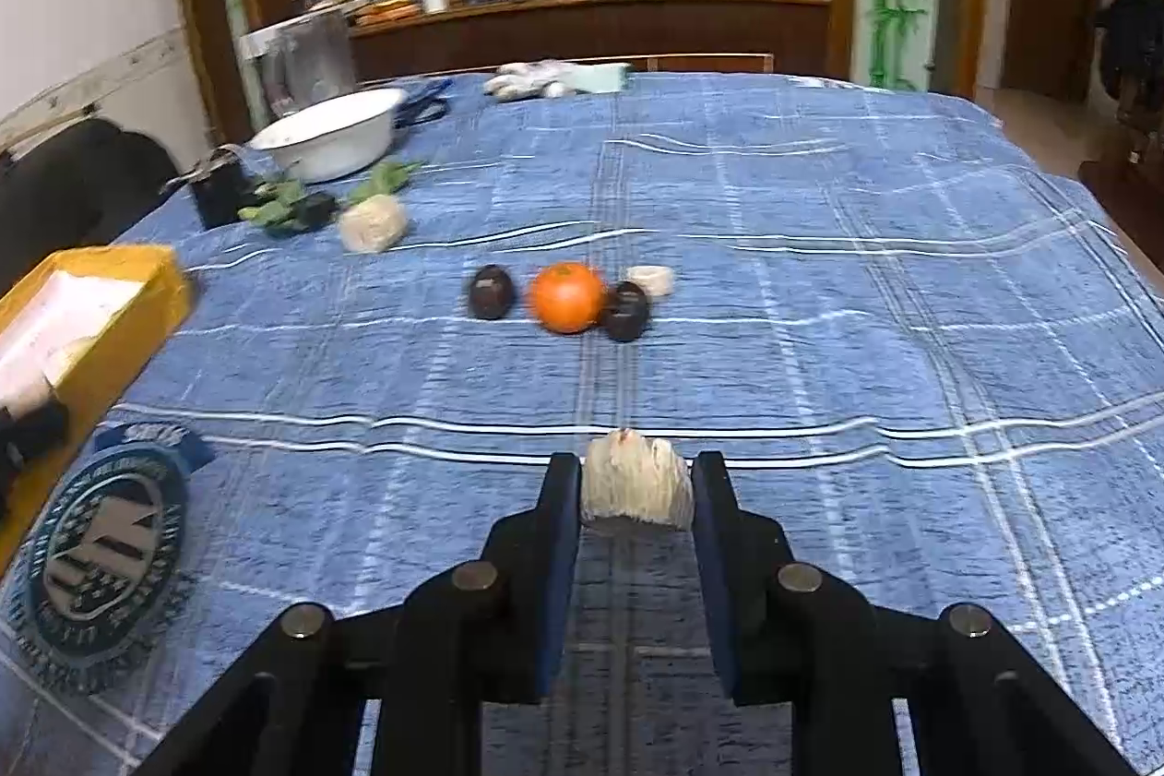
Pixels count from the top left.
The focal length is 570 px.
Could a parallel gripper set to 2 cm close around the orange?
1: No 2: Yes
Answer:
1
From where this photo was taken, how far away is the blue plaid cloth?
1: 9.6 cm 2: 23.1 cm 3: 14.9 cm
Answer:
2
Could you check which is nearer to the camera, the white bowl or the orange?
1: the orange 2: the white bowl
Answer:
1
